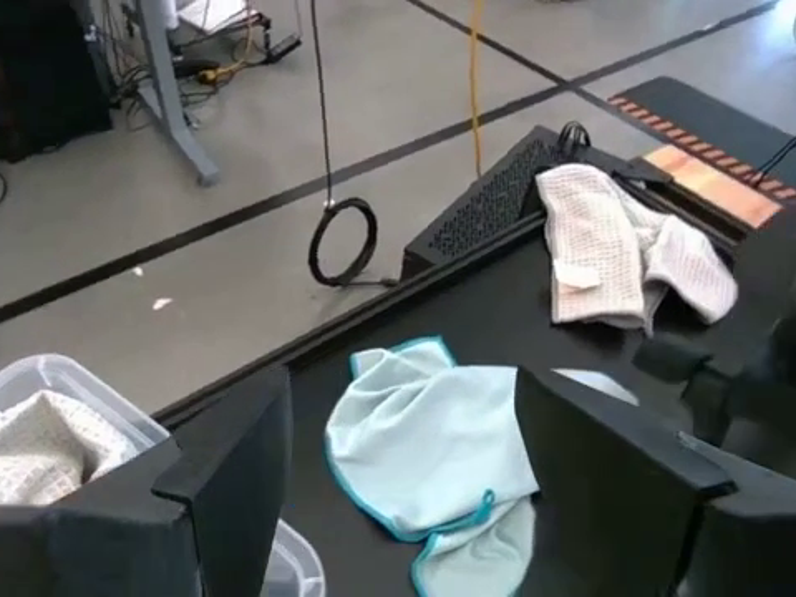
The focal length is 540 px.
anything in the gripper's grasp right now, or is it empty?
Looks empty, jaws are open
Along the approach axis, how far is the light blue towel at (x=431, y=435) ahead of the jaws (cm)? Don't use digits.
Thirty-one centimetres.
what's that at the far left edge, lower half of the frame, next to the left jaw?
Clear plastic bin with a whitish cloth in it
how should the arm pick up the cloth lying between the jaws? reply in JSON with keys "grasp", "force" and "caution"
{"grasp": "pinch a raised fold or bunched edge from above", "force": "light but firm enough that the fabric doesn't slip", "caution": "don't press the fingertips hard into the table; lift slowly so the loose end comes along"}
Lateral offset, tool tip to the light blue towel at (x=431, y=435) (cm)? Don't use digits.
Right six centimetres.
